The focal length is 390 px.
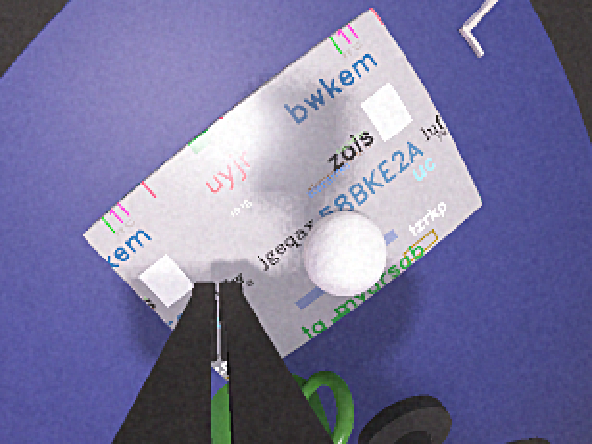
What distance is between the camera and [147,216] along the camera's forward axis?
0.189 metres

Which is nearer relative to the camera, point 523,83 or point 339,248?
point 339,248

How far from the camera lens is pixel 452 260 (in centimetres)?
27.3

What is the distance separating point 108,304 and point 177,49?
0.548 ft

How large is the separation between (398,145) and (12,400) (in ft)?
1.144

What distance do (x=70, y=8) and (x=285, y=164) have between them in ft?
0.509

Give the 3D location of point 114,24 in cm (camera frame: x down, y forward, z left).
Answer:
(-11.3, 18.0, 9.8)

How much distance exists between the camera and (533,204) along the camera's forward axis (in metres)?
0.277

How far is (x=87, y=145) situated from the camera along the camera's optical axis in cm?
19.7

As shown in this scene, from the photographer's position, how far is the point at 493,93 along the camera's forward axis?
0.792ft

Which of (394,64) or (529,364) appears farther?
(529,364)

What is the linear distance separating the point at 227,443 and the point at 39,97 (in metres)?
0.241

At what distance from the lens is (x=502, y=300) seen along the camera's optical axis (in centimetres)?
29.9

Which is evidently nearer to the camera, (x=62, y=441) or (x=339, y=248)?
(x=339, y=248)

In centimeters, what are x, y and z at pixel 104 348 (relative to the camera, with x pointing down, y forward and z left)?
(9.0, 23.7, 13.2)

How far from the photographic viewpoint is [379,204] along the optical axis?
21.5cm

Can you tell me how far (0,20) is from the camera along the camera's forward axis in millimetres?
687
